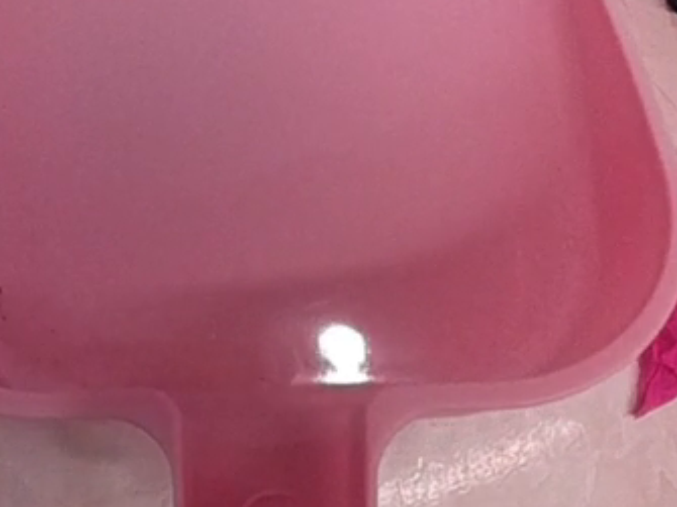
### Please tell me the depth of the spot at (55, 396) as seen from the camera. In centimetres, please. No need to be exact.
8 centimetres

### Please tell me the depth of the spot at (536, 116) as seen from the camera. In centimetres, please. No need to be exact.
14 centimetres

### Please tell me the depth of the spot at (150, 192) as seen from the camera. In centimetres, please. No need to be exact.
13 centimetres

### Please tell me the depth of the spot at (637, 15) as seen from the camera. In centimetres, please. No need to be exact.
29 centimetres

### Please tell me the depth of the spot at (146, 116) as seen from the camera. In centimetres, please. No need to be exact.
14 centimetres

